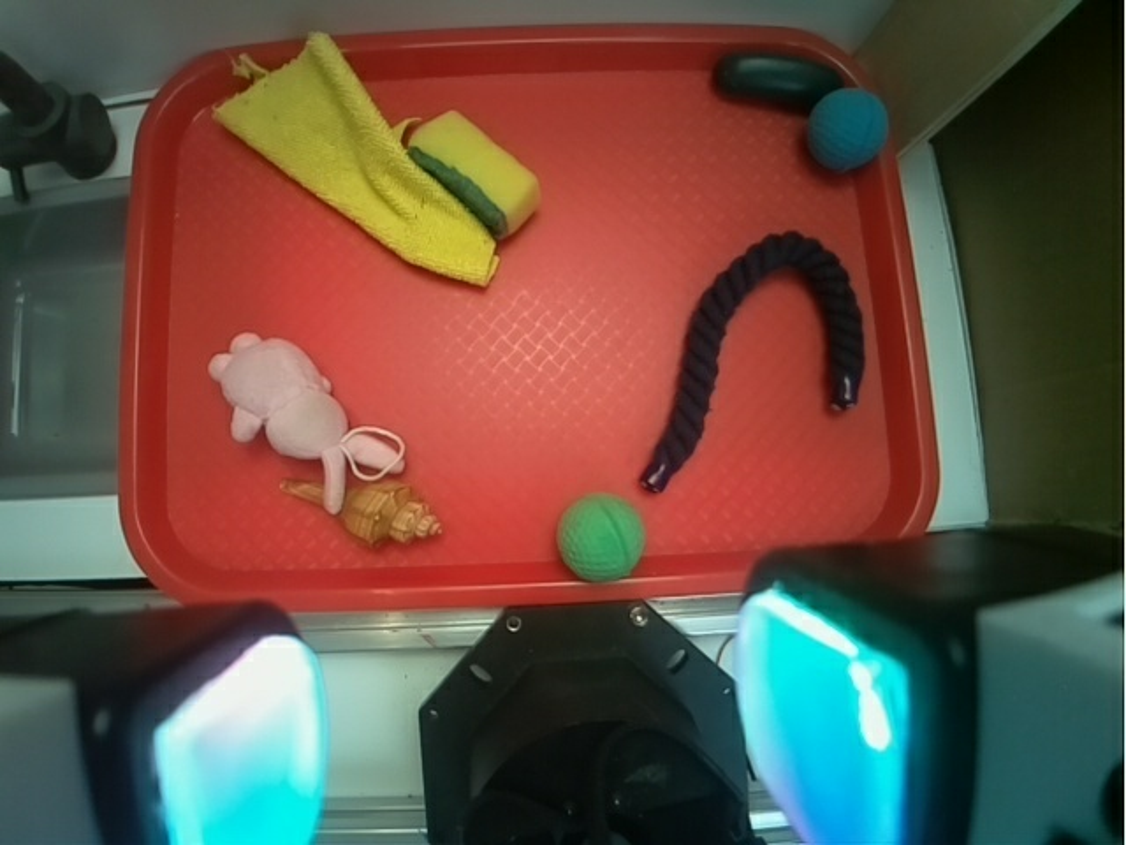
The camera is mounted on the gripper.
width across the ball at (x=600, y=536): 4.1 centimetres
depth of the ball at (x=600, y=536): 26.7 centimetres
